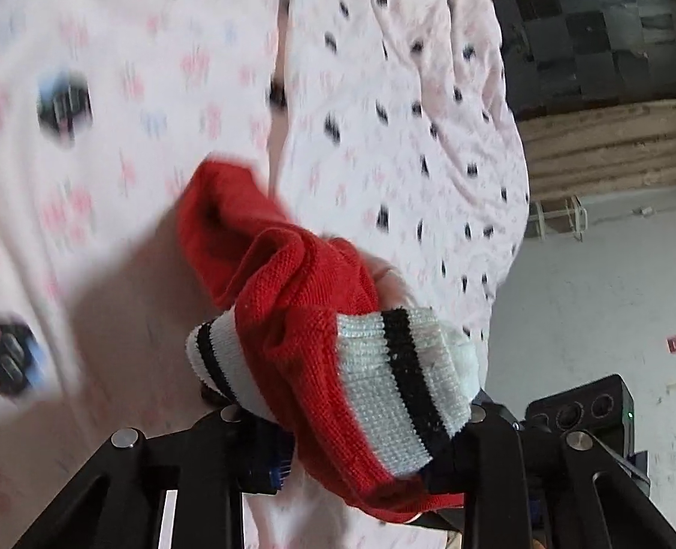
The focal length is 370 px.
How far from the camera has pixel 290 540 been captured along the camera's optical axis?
0.643ft

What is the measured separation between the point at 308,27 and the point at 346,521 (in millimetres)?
467

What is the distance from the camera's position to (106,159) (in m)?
0.141

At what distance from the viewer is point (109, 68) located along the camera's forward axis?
0.139 m

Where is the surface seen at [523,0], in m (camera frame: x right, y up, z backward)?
(0.949, 1.385, -1.316)

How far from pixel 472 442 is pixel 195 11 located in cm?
27.7

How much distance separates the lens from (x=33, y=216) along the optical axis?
0.345ft

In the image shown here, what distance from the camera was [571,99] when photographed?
1.610 metres

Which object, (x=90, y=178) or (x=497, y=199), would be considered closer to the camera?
(x=90, y=178)

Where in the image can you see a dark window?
(605, 31)

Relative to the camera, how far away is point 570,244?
1876 millimetres

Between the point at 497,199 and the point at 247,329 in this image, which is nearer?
the point at 247,329

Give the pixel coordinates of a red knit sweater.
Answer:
[299,301]

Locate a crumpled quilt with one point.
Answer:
(407,85)

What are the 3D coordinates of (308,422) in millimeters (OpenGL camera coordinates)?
(-6, -33, -76)

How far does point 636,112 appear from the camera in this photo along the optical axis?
139.5 centimetres

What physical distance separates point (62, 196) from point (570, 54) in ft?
7.232

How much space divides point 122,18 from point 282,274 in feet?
0.602

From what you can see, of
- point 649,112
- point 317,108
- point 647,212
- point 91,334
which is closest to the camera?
point 91,334

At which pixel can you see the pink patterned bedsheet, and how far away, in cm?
(108, 85), 13.9 cm

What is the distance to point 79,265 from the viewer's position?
125mm
